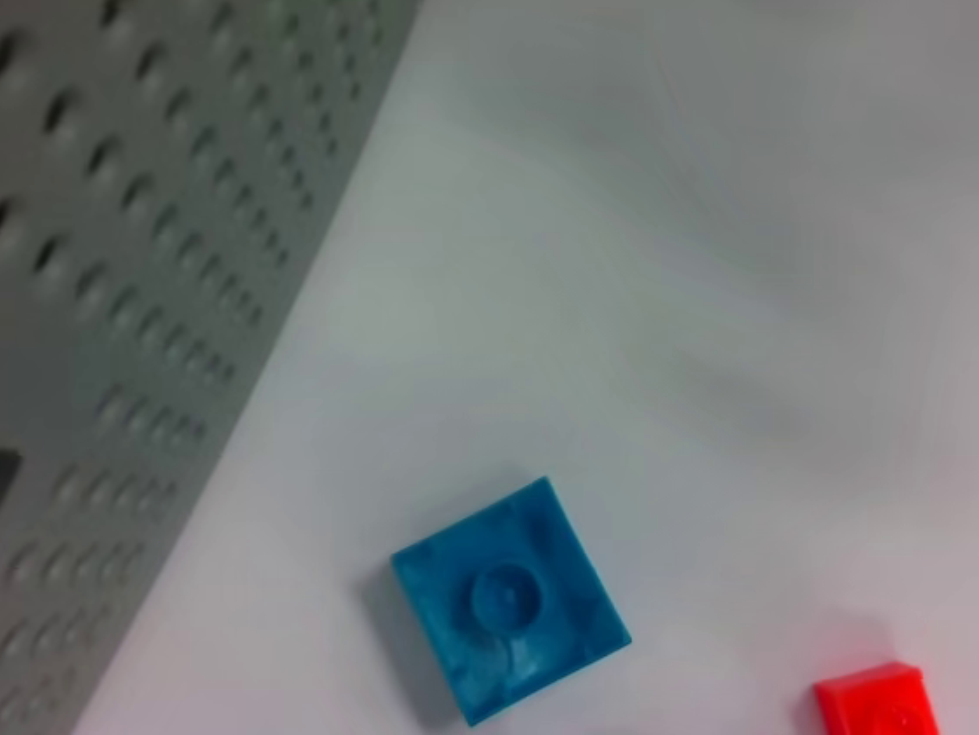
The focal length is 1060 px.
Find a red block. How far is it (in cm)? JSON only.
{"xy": [880, 700], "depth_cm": 18.3}
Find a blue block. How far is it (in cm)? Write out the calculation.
Pixel: (508, 596)
Opposite edges: (466, 519), (551, 684)
Apparent span = sqrt((551 - 466)^2 + (684 - 519)^2) = 186 px
Real span ≈ 3.1 cm
Depth = focal length * real span / apparent span = 1060 * 3.1 / 186 = 17.7 cm
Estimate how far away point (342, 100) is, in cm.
17.0
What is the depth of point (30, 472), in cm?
11.3
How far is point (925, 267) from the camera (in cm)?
20.5
